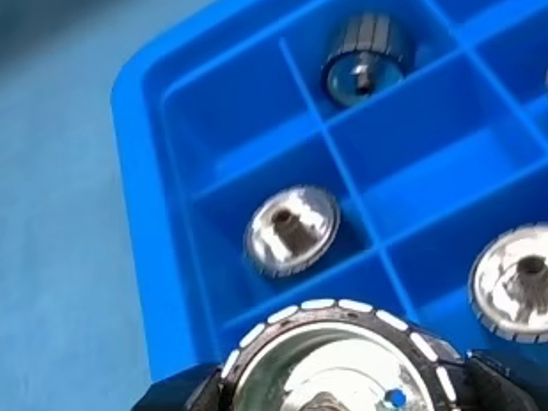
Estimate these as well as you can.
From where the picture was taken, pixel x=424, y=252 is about 193mm away.
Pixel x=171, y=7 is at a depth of 371mm.
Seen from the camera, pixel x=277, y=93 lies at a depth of 261mm.
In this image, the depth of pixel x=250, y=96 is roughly 261mm.
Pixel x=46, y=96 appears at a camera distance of 383mm.
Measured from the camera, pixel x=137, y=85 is 254mm away.
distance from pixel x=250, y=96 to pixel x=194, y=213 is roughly 57mm
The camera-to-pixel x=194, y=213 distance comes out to 226mm.
